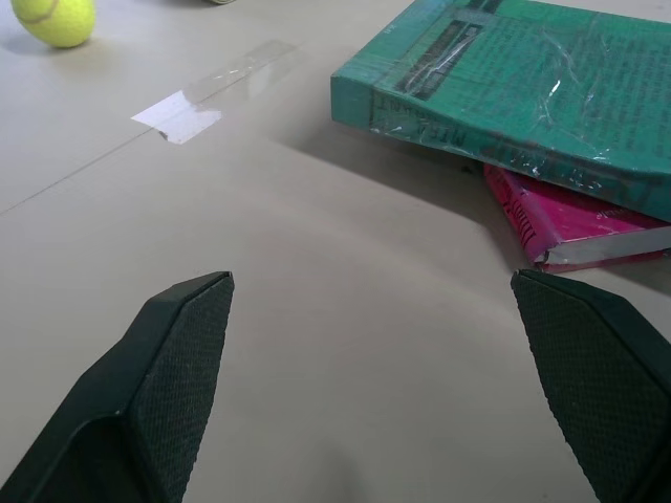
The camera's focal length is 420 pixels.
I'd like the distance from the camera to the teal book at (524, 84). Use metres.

0.202

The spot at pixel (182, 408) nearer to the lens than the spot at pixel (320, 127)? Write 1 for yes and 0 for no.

1

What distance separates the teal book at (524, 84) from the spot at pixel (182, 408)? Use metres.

0.209

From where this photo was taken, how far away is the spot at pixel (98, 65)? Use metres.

0.298

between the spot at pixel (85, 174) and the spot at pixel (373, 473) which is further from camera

spot at pixel (85, 174)

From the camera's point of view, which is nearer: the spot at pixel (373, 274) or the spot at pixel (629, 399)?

spot at pixel (629, 399)

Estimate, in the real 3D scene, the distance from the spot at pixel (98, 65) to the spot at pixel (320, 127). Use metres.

0.186

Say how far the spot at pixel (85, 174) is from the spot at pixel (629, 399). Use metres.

0.243

